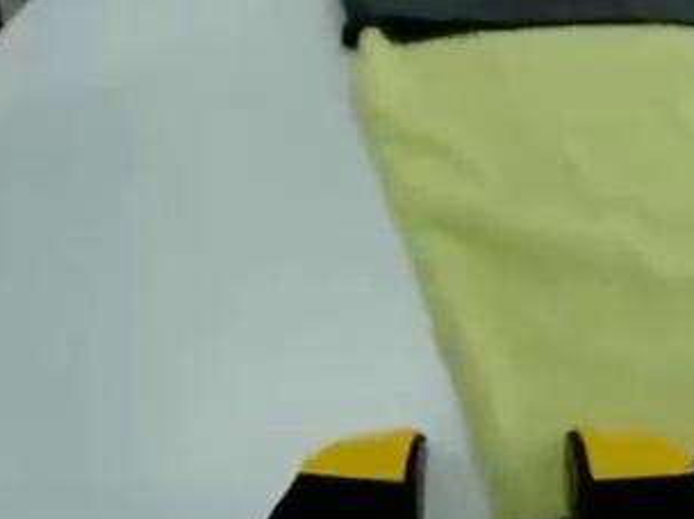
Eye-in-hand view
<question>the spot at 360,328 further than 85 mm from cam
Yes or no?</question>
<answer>Yes</answer>
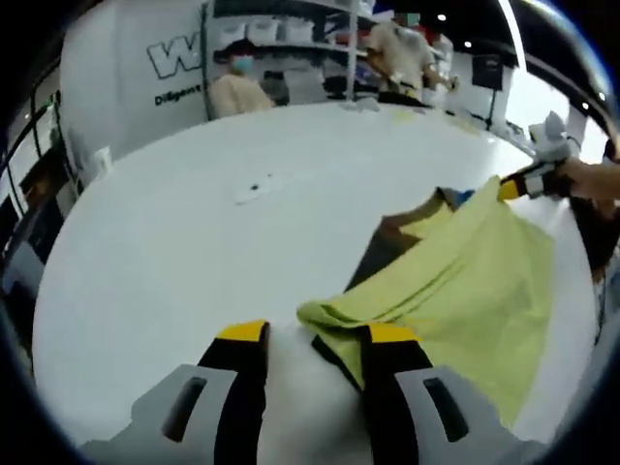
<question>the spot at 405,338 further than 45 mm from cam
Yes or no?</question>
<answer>Yes</answer>
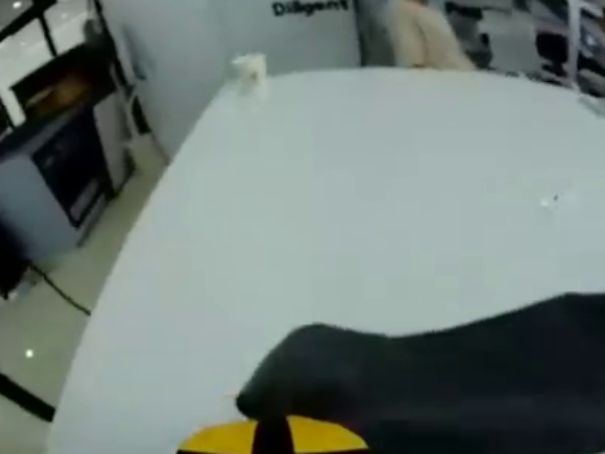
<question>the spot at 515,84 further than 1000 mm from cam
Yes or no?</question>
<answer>No</answer>
